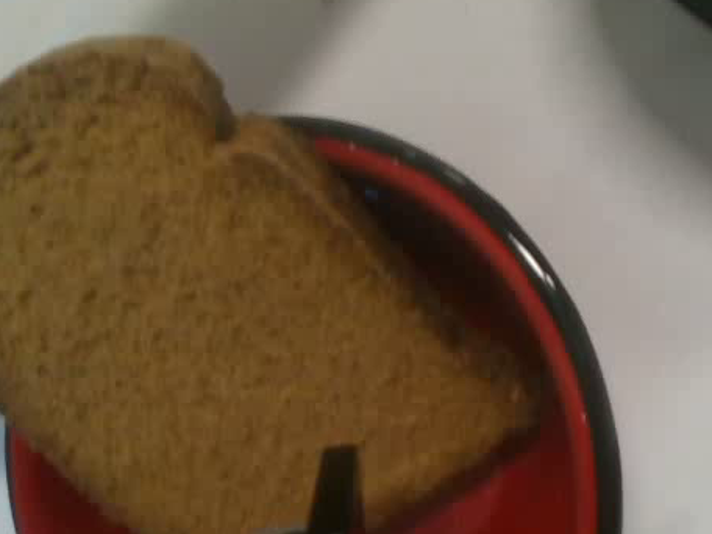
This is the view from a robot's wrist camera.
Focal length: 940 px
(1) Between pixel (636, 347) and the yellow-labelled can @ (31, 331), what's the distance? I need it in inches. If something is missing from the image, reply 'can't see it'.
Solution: can't see it
(2) Are the camera and pixel (85, 348) separated by more than 5in? (Y/N)
Solution: Y.
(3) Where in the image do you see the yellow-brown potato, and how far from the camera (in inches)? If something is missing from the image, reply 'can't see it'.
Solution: can't see it
(4) Guess how far the bread slice @ (188, 303) is from the lens. I need it in inches. If something is missing from the image, reply 'can't see it'.
Solution: 8
